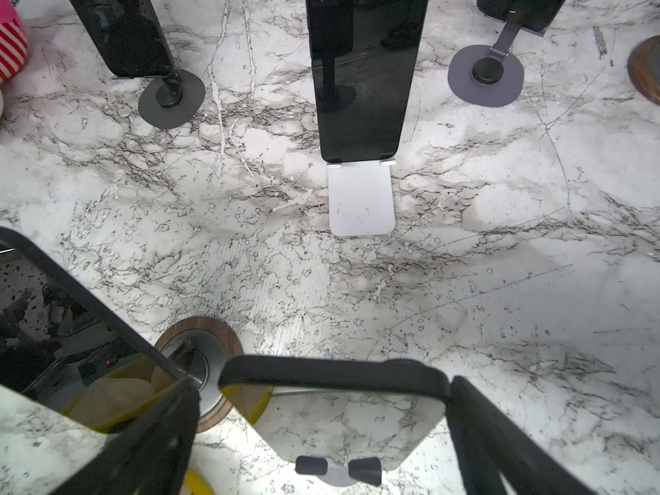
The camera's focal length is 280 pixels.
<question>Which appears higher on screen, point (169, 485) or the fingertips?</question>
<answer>the fingertips</answer>
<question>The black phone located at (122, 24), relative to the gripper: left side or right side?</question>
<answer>left</answer>
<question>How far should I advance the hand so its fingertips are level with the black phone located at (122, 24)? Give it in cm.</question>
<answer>25.9</answer>
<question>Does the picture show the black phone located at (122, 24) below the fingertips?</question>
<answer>no</answer>
